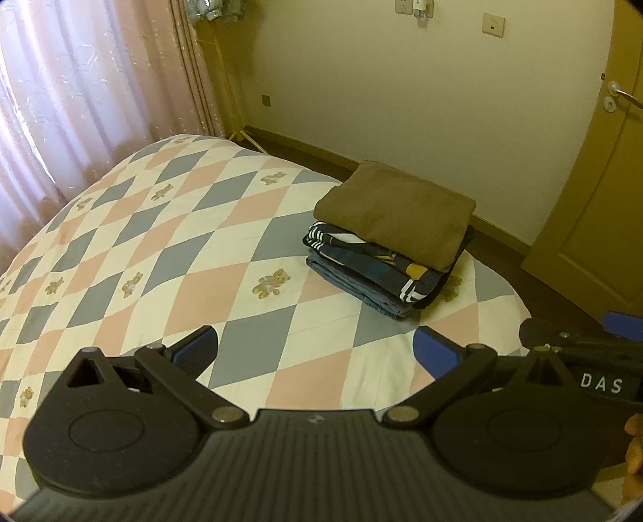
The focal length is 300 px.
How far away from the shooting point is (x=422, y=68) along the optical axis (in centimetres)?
109.6

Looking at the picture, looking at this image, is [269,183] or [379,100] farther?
[379,100]

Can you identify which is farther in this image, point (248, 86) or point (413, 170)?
point (248, 86)

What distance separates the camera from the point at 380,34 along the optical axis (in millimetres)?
1092

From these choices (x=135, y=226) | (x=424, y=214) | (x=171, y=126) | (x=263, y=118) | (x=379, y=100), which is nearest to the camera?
(x=424, y=214)

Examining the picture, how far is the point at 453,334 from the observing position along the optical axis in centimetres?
51.0

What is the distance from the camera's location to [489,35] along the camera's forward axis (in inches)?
30.88

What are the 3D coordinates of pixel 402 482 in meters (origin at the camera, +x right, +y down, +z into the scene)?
(0.015, 0.040, 0.040)

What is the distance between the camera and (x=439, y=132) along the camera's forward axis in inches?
50.14

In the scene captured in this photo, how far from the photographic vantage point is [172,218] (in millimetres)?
747

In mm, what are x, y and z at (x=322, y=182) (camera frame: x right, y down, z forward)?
(13, -207, 812)

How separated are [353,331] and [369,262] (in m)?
0.132

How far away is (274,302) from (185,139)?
890 mm

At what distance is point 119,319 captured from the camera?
0.575m

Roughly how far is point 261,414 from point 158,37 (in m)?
1.984

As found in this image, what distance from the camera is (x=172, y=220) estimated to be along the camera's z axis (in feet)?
2.437

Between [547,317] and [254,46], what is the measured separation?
2.300m

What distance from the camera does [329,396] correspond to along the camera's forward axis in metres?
0.460

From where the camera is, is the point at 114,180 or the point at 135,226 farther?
the point at 114,180

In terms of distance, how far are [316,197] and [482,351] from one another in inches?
27.43

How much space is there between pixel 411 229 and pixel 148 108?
5.866 feet

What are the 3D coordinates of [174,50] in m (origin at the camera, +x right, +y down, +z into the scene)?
(-0.854, -1.225, 1.304)

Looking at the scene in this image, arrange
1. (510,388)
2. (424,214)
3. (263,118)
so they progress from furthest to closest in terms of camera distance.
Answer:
(263,118)
(424,214)
(510,388)
